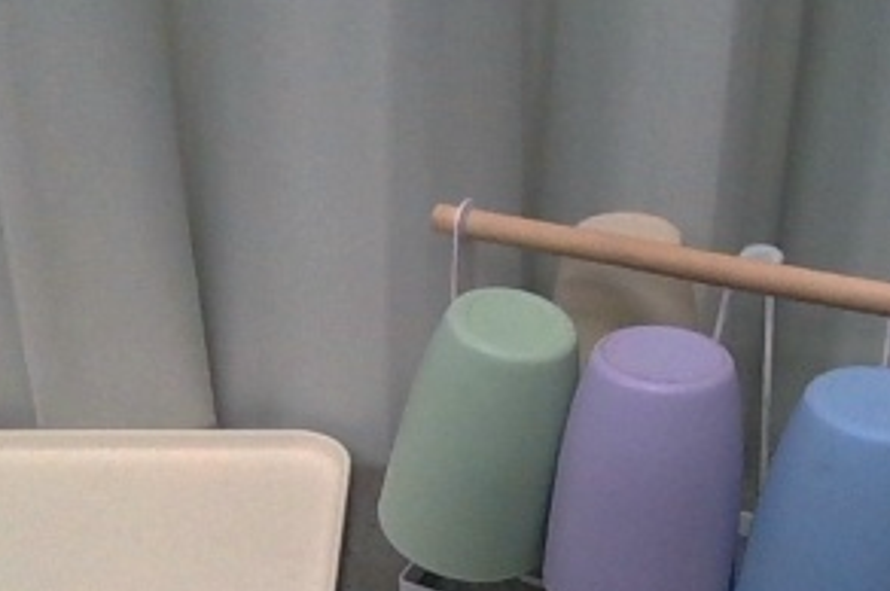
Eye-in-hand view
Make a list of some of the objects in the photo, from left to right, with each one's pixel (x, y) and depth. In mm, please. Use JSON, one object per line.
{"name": "green cup", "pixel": [473, 461], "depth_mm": 480}
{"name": "beige cup", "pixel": [598, 300], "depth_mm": 545}

